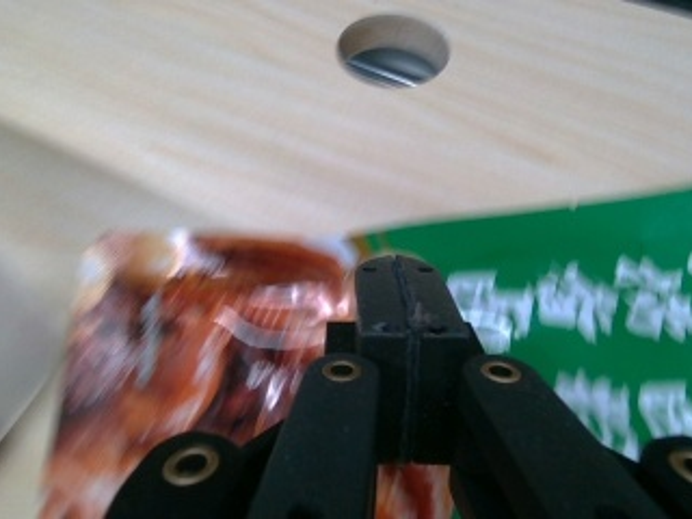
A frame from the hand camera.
Pixel 61,280 — depth? Report lengths in m. 0.153
How far back from the lens is pixel 528,463? Report lengths in m. 0.052
Would pixel 340,87 be more than 0.4m from the camera in this shot? (yes/no) No
Determine the additional camera distance of pixel 176,68 over pixel 251,383. Report lengths in m. 0.094
What's the camera depth reading for pixel 524,200? Report lengths in m. 0.168
Camera-to-pixel 94,206 range? Report lengths in m. 0.167
